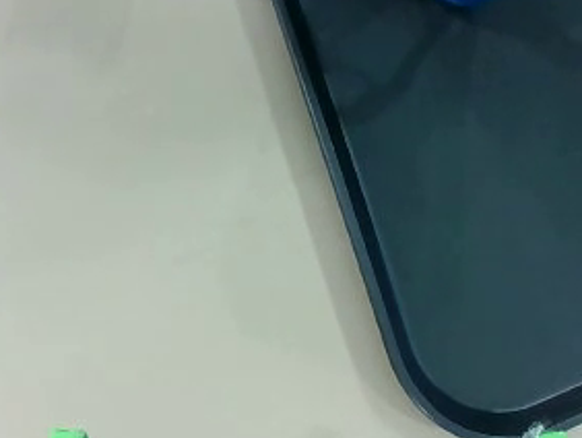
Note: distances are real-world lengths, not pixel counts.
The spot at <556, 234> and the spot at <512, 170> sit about 0.036 metres from each other.
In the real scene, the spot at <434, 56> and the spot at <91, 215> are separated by 0.171 metres, point to point.
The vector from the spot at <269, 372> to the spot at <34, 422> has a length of 0.102 metres.
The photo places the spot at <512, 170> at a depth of 0.336 metres.
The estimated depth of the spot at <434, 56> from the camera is 0.339 metres.
